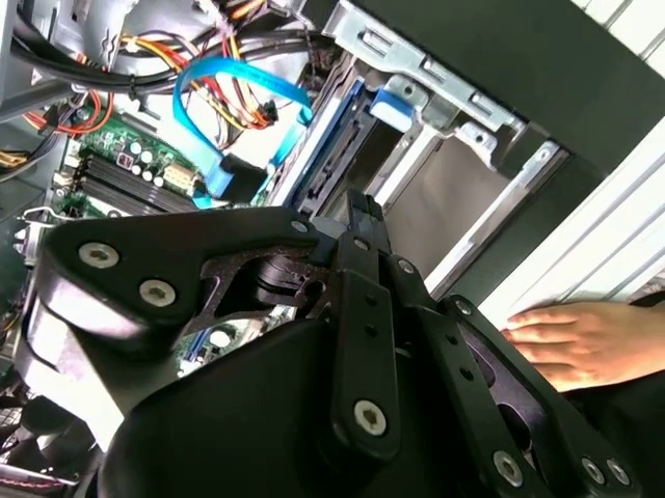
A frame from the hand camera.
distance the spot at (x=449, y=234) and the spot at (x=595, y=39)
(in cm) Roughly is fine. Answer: 12 cm
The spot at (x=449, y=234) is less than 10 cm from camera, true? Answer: nope
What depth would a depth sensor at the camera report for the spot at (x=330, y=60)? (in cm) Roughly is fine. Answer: 27 cm
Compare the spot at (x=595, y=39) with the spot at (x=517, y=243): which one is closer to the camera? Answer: the spot at (x=595, y=39)
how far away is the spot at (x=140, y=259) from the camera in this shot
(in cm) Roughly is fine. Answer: 8 cm
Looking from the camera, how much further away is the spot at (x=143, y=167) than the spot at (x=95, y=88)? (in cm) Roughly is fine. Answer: 8 cm
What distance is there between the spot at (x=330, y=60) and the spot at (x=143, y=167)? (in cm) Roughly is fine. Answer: 17 cm
